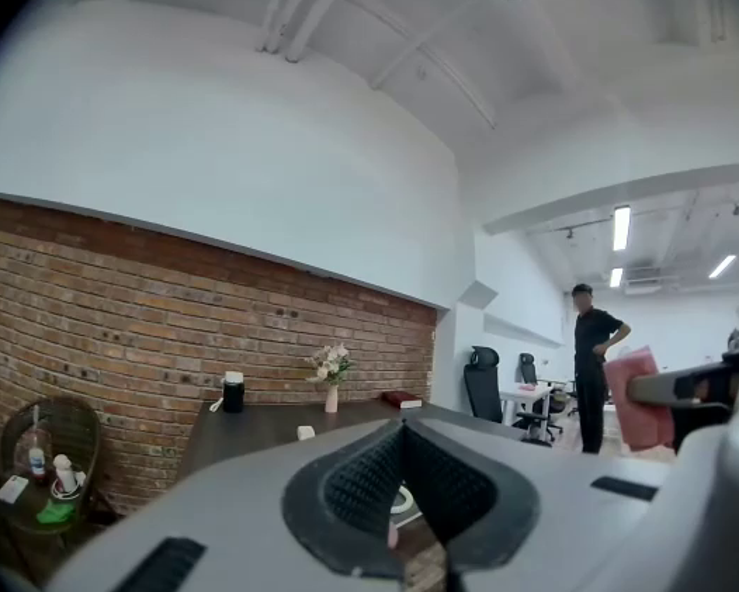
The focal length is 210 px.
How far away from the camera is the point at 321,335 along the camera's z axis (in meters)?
1.11

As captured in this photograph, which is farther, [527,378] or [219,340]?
[527,378]

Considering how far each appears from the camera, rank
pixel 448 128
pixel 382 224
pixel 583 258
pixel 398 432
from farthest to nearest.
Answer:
pixel 583 258
pixel 448 128
pixel 382 224
pixel 398 432

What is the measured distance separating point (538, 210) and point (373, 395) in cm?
173.6

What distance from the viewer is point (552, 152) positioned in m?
1.08

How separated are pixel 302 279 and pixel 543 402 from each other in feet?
9.20

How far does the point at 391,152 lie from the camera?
4.502 ft

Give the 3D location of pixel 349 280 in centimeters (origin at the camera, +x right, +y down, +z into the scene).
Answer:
(-11.0, -8.4, 114.3)

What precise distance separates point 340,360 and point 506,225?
1610mm

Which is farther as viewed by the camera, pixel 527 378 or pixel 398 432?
pixel 527 378

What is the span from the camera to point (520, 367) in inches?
99.74

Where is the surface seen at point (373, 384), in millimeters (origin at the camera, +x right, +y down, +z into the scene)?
(13, 542, 1229)

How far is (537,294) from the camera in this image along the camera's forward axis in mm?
2893

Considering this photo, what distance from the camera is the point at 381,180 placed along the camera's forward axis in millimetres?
1284

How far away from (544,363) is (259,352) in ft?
14.97

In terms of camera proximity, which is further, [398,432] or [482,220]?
[482,220]

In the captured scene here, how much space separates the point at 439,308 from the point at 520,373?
222.6cm

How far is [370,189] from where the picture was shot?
1.22 metres

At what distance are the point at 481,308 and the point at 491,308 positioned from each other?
32.9 centimetres

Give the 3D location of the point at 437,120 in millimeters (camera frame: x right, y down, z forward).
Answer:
(578, -1668, 1617)

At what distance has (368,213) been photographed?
1199mm

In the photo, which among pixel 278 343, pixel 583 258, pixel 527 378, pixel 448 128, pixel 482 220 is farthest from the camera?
pixel 583 258

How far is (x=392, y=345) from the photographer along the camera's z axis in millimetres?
1353
